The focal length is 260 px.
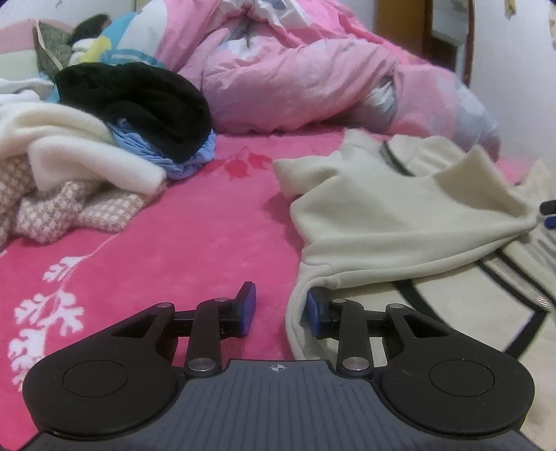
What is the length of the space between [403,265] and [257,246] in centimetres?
12.1

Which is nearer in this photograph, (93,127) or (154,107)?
(93,127)

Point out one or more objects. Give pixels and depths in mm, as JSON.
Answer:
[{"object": "pink bedsheet", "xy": [191, 226], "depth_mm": 243}, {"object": "black garment", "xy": [138, 101], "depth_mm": 273}, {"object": "crumpled pink quilt", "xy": [295, 76], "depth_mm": 462}]

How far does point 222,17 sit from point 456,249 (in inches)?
27.10

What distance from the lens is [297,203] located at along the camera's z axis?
207mm

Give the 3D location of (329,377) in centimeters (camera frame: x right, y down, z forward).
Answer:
(1.3, 3.9, 5.7)

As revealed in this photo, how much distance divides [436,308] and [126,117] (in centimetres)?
37.3

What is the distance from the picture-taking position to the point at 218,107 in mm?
500

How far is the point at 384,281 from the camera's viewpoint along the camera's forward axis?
6.87 inches

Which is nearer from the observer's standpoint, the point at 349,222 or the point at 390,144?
the point at 349,222

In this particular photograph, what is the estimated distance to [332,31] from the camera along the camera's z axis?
598mm

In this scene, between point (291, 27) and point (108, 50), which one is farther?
point (291, 27)

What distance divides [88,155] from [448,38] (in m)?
3.206

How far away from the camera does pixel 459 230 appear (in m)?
0.180

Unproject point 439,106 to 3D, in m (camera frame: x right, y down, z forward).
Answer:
(0.399, -0.303, 0.507)

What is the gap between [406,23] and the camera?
1635mm

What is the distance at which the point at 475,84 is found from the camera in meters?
1.332

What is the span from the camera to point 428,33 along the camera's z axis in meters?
1.749
